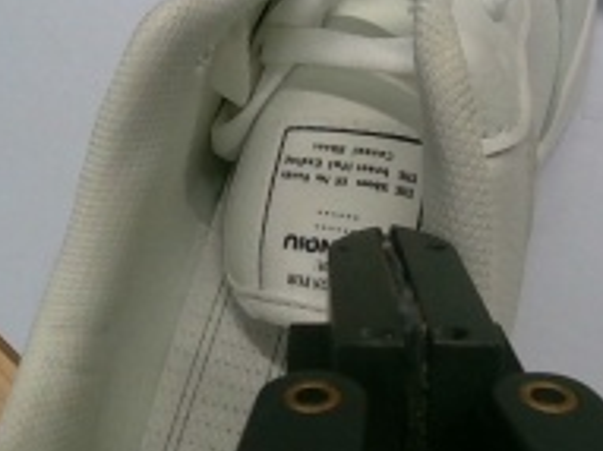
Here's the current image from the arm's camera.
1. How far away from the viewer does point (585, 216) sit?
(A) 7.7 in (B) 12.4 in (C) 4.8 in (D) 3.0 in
A
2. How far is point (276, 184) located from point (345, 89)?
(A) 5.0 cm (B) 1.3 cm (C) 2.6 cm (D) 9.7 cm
C
